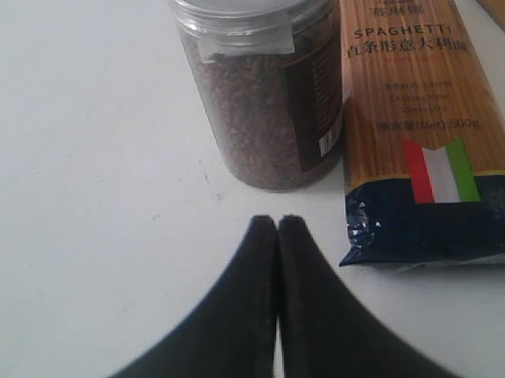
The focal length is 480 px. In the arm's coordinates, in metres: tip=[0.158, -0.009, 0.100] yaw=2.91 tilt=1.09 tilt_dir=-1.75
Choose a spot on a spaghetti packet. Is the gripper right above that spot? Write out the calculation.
Spaghetti packet: at (418, 86)
Spot straight below the gripper: (296, 375)
Offset right in the picture: about 0.073 m
Offset up in the picture: about 0.135 m
Picture right, in the arm's axes = (cos(yaw), sin(yaw)) = (cos(2.91), sin(2.91)) = (-0.973, 0.230)
Picture up, in the arm's axes = (-sin(yaw), cos(yaw)) = (-0.230, -0.973)
Move = offset right * picture right + offset up * picture up = 0.073 * (-0.973, 0.230) + 0.135 * (-0.230, -0.973) = (-0.102, -0.115) m
Target = tip + move = (0.158, -0.009) + (-0.102, -0.115) = (0.056, -0.124) m
Distance to move = sqrt((-0.102)^2 + (-0.115)^2) = 0.154 m
Lined up (within 0.02 m)? 0.154 >= 0.02, so no
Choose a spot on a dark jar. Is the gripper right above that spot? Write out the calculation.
Dark jar: at (257, 77)
Spot straight below the gripper: (296, 375)
Offset right in the picture: about -0.010 m
Offset up in the picture: about 0.090 m
Picture right, in the arm's axes = (cos(yaw), sin(yaw)) = (cos(2.91), sin(2.91)) = (-0.973, 0.230)
Picture up, in the arm's axes = (-sin(yaw), cos(yaw)) = (-0.230, -0.973)
Move = offset right * picture right + offset up * picture up = -0.010 * (-0.973, 0.230) + 0.090 * (-0.230, -0.973) = (-0.011, -0.090) m
Target = tip + move = (0.158, -0.009) + (-0.011, -0.090) = (0.147, -0.099) m
Distance to move = sqrt((-0.011)^2 + (-0.090)^2) = 0.091 m
Lined up (within 0.02 m)? 0.091 >= 0.02, so no
